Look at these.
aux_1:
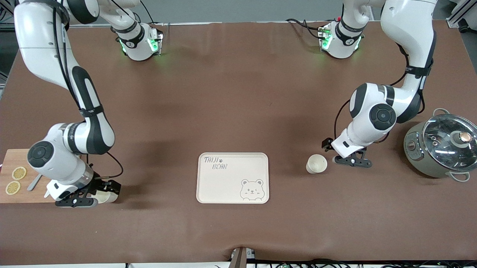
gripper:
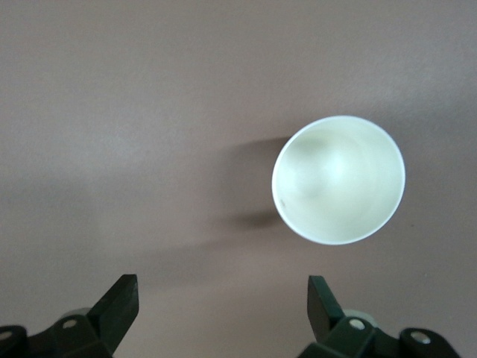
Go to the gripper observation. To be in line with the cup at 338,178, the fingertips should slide 9 centimetres to the right.
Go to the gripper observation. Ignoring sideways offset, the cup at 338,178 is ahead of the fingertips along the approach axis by 9 centimetres.
